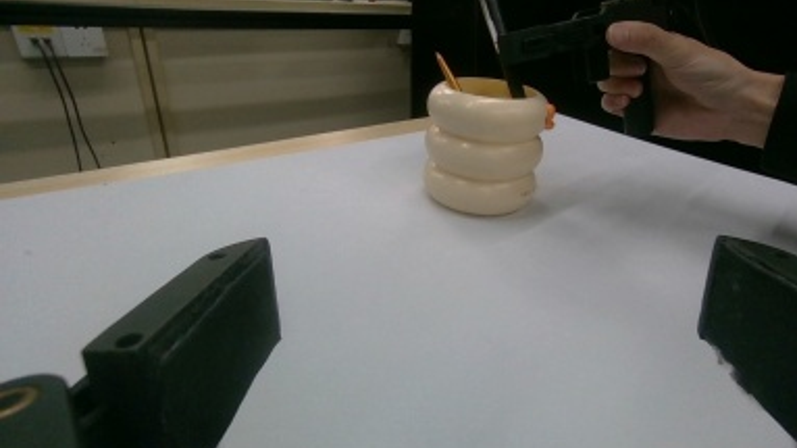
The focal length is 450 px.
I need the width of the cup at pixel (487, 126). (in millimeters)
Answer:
97 mm.
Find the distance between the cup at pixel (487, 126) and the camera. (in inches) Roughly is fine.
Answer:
14 in.
